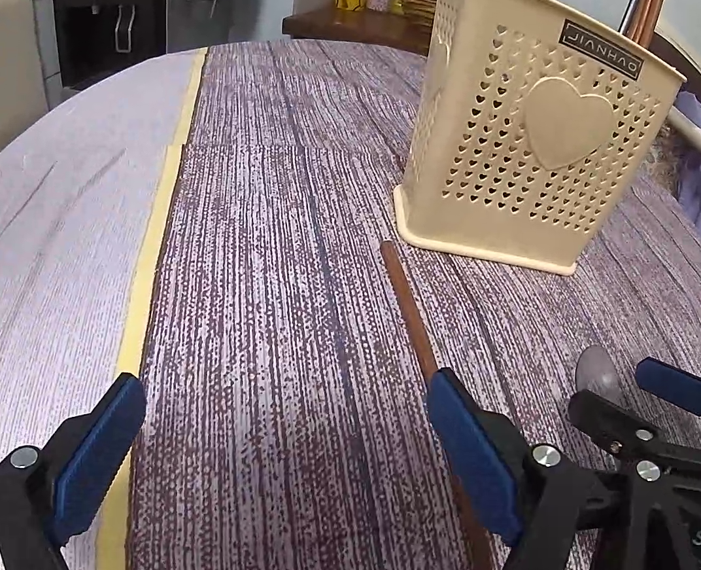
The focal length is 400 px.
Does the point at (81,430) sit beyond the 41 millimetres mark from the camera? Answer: Yes.
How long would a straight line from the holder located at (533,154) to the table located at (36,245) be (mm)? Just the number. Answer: 274
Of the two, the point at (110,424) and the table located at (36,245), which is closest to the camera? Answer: point at (110,424)
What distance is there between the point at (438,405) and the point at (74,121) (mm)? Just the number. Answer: 351
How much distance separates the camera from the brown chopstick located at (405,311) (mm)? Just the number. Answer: 196
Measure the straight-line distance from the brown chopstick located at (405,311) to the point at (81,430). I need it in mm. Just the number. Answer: 153
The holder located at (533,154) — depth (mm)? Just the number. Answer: 186
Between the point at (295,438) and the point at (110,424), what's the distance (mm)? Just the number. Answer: 75
